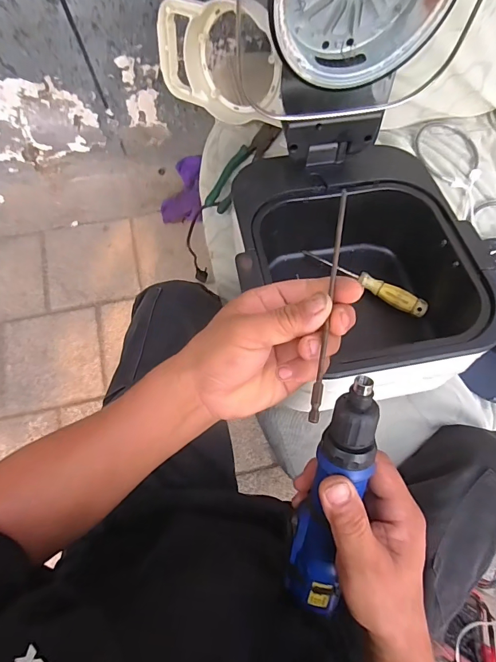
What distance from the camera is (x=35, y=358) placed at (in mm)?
987

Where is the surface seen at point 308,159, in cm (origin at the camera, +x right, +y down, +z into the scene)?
(8.3, -23.5, 53.3)

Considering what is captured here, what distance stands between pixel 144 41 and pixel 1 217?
0.618m

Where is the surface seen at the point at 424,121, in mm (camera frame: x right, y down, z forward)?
(316, -374, 695)

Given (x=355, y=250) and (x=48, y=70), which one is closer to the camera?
(x=355, y=250)

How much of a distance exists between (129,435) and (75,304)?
803 mm

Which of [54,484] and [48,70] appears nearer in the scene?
[54,484]

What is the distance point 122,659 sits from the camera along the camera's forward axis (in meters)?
0.223

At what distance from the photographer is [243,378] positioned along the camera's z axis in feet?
0.967

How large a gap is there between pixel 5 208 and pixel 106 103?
438mm

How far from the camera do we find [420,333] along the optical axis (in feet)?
1.802

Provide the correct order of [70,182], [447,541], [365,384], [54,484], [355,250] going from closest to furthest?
[365,384] → [54,484] → [447,541] → [355,250] → [70,182]

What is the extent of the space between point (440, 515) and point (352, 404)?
0.881 feet

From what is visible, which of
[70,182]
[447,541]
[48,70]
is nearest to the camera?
[447,541]

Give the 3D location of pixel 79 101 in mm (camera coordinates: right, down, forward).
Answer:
(-385, -523, 886)

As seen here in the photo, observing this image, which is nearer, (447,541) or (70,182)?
(447,541)

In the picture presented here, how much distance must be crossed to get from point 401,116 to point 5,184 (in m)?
1.007

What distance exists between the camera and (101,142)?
100.2 centimetres

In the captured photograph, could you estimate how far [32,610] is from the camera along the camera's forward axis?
22.3cm

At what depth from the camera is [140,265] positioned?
106.2cm

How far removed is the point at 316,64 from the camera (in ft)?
1.392

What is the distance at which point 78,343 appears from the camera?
3.274 ft

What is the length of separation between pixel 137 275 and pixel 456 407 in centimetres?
82.4
